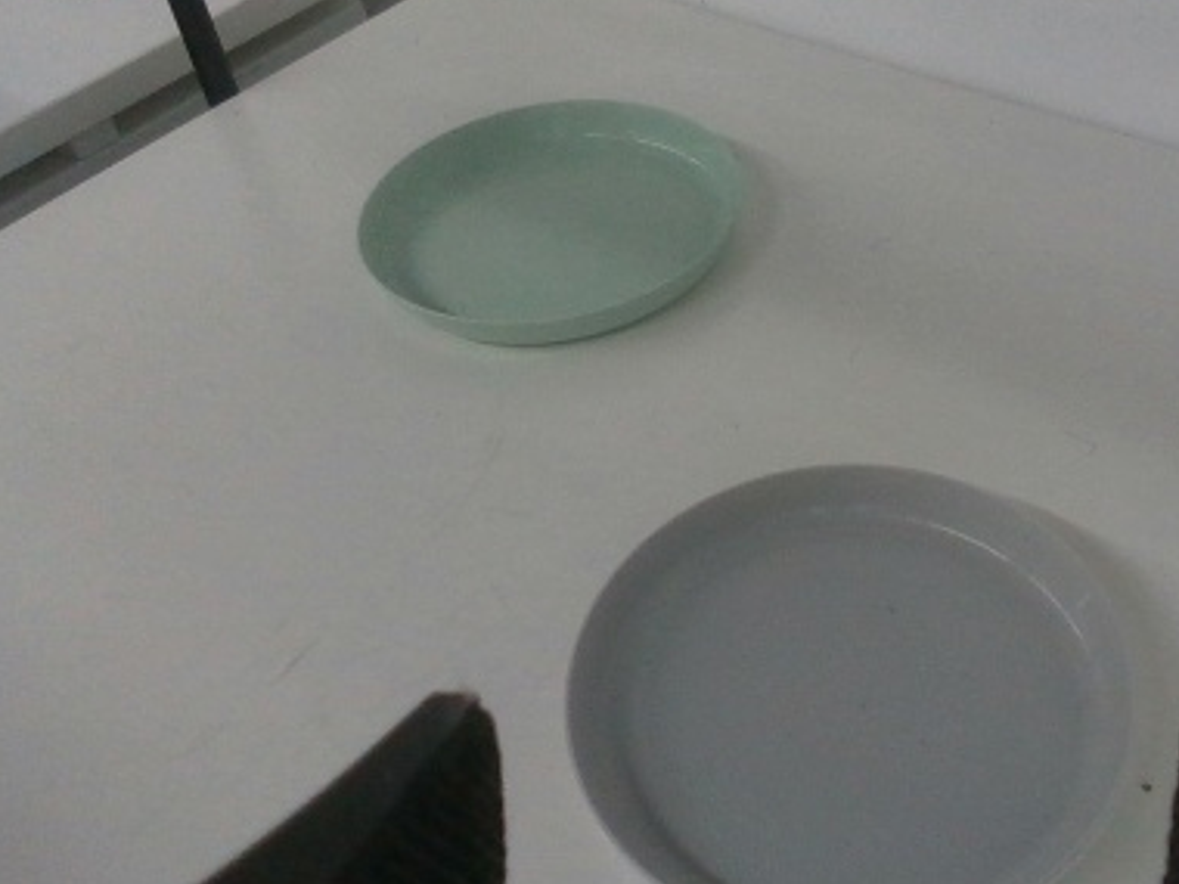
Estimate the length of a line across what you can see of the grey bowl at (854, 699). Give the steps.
Actual span ≈ 18.5 cm
Edges: (588, 617), (1121, 795)
Span in pixels = √((1121 - 588)² + (795 - 617)²) = 562 px
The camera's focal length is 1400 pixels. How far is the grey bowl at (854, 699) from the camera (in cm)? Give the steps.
Depth = focal length × actual span / span in pixels = 1400 × 18.5 / 562 = 46.1 cm
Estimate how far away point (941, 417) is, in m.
0.574
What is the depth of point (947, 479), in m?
0.521
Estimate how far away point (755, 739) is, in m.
0.464
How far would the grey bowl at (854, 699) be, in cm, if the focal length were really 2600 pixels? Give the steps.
Depth = focal length × actual span / span in pixels = 2600 × 18.5 / 562 = 85.6 cm
